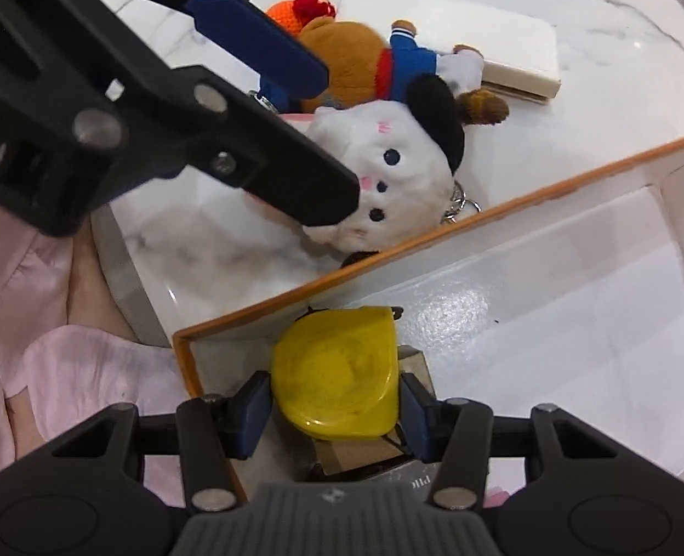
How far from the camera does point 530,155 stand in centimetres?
23.6

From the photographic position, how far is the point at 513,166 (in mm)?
236

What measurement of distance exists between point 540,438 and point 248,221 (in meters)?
0.21

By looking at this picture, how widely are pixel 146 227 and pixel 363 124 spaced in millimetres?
165

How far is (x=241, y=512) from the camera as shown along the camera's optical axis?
0.05 meters

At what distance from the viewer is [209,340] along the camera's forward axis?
0.13m

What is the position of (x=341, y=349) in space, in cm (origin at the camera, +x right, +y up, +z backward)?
(0.0, -2.3, -13.4)

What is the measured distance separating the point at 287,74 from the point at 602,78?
25.5 cm

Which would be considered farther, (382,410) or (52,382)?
(52,382)

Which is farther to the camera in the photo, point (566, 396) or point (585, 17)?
point (585, 17)

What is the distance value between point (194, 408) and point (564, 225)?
0.23 m

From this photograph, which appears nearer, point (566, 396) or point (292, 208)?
point (292, 208)

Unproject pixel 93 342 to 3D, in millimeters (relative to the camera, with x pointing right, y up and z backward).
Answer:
(-182, -47, -260)

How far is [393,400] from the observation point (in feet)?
0.41

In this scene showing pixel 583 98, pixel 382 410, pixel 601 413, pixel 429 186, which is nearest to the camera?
pixel 382 410

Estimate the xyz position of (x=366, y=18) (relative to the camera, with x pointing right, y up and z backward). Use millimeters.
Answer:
(16, 167, -227)

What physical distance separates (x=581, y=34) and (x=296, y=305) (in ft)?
1.01

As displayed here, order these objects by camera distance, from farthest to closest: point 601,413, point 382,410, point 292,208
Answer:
1. point 601,413
2. point 382,410
3. point 292,208

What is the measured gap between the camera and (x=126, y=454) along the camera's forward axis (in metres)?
0.06

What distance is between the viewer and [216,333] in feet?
0.43

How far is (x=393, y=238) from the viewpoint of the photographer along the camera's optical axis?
19.0 centimetres

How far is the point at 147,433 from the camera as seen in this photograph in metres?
0.08

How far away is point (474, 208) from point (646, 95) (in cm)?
19.0
